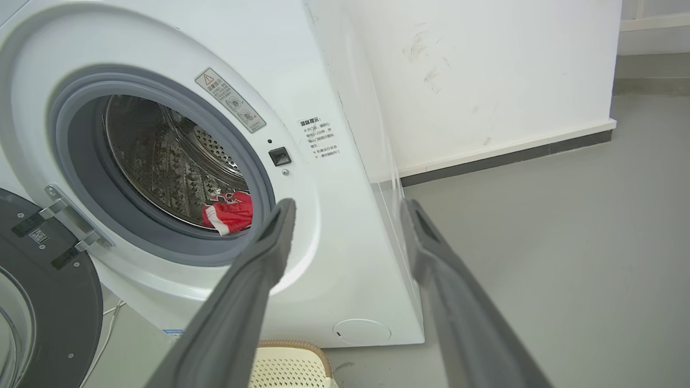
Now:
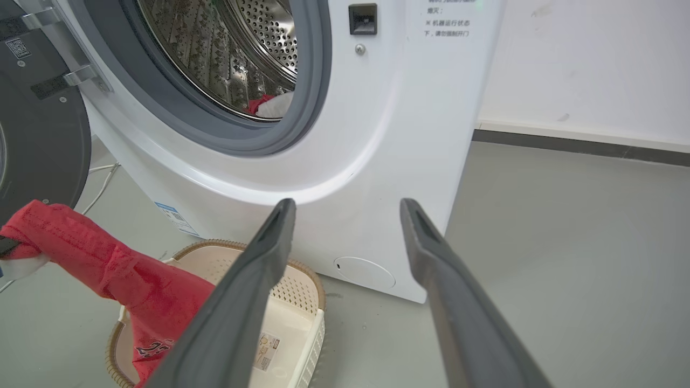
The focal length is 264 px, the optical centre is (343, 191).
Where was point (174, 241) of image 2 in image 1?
hidden
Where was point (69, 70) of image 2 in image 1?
[78, 240]
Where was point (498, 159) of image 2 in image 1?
[452, 190]
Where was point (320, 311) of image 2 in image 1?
[328, 379]
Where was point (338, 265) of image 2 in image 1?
[338, 333]
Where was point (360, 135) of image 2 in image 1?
[308, 223]
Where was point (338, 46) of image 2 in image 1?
[271, 173]
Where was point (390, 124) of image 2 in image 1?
[322, 212]
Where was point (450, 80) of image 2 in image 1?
[344, 176]
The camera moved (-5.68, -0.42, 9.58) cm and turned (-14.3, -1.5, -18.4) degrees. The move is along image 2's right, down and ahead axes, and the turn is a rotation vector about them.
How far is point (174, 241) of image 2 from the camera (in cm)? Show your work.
In image 1: hidden, so can't triangulate
Depth by eye ≈ 70.1 cm
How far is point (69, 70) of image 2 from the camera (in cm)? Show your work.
In image 1: (78, 240)
Lens distortion: too large to triangulate
Depth by eye ≈ 35.1 cm
